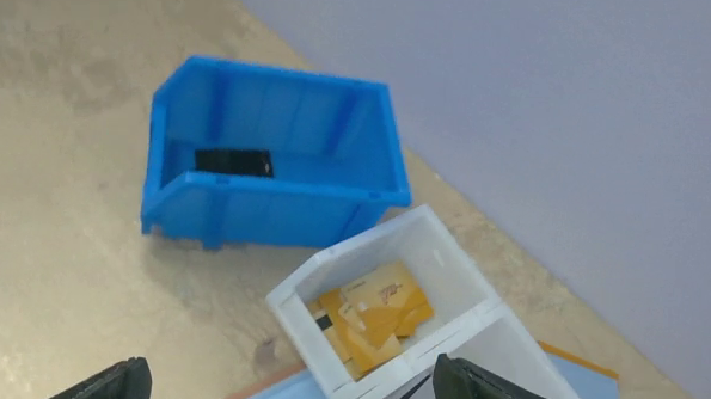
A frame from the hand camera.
Is the white divided tray at (415, 240) more than 17 centimetres in width? Yes or no? Answer: no
What's the biggest dimension of the white divided tray at (415, 240)? In centimetres, please. Answer: 18.6 centimetres
I want to know how far the white divided tray at (415, 240) is from the camera. In centimetres, please. Answer: 52.8 centimetres
